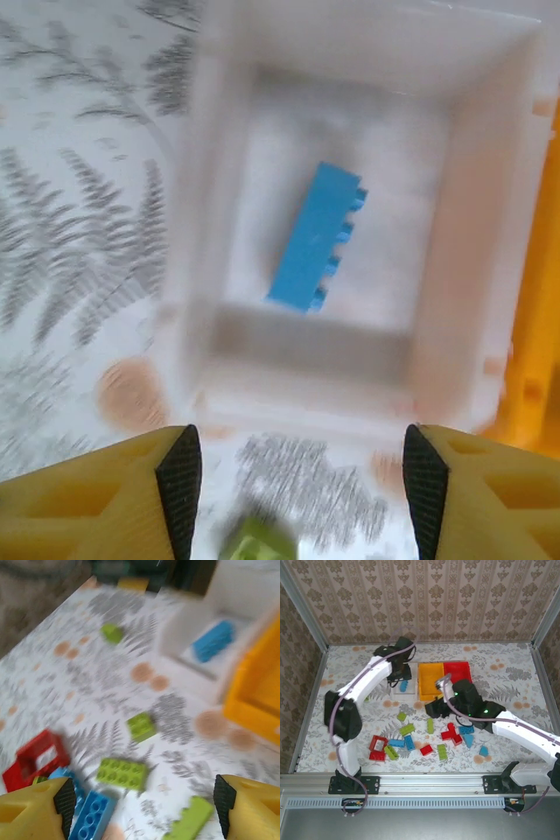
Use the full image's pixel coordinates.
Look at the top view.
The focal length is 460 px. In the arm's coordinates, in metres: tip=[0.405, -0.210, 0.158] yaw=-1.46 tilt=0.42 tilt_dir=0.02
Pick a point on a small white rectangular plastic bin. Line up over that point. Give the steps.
Small white rectangular plastic bin: pixel (442, 269)
Spot straight below the gripper: (289, 339)
Error right in the image ≈ 0.068 m
Error up in the image ≈ 0.035 m
Image right, in the arm's axes = (cos(yaw), sin(yaw)) = (cos(-1.46), sin(-1.46)) = (0.111, -0.994)
Image up, in the arm's axes = (-sin(yaw), cos(yaw)) = (0.994, 0.111)
Move = error right × image right + error up × image up = 0.068 × (0.111, -0.994) + 0.035 × (0.994, 0.111) = (0.042, -0.064) m
Goal = tip + move = (0.405, -0.210) + (0.042, -0.064) = (0.447, -0.274) m
Distance to move = √(0.042² + (-0.064)²) = 0.077 m
Lined up to begin with (within 0.02 m)? 0.077 ≥ 0.02, so no
